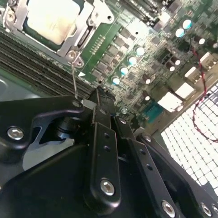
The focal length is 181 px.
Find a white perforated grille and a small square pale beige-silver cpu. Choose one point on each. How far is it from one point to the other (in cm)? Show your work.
White perforated grille: pixel (203, 131), depth: about 16.1 cm
Small square pale beige-silver cpu: pixel (51, 20), depth: about 17.2 cm
Gap in the image plane: about 17.5 cm
Depth gap = 17.2 - 16.1 = 1.1 cm
Total distance = sqrt(gap in the image plane^2 + depth gap^2) = sqrt(17.5^2 + 1.1^2) = 17.5 cm
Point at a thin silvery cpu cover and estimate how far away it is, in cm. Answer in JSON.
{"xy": [36, 41], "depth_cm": 18.7}
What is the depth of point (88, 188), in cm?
6.1
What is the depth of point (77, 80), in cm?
21.2
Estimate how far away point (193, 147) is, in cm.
16.2
